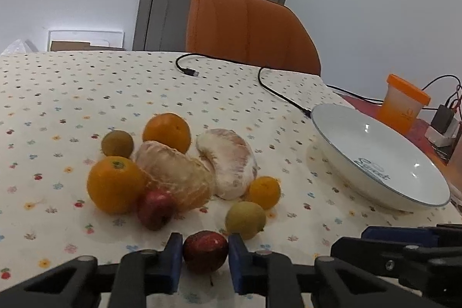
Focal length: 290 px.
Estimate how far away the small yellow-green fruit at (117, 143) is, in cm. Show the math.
Actual size ≈ 2.6 cm
Endpoints: (101, 142), (133, 145)
Size in the image = √((133 − 101)² + (145 − 142)²) = 32 px
Depth = focal length × actual size / size in the image = 290 × 2.6 / 32 = 23.6 cm
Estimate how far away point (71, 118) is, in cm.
26.8
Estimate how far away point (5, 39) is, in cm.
126.9
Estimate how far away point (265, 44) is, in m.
0.737
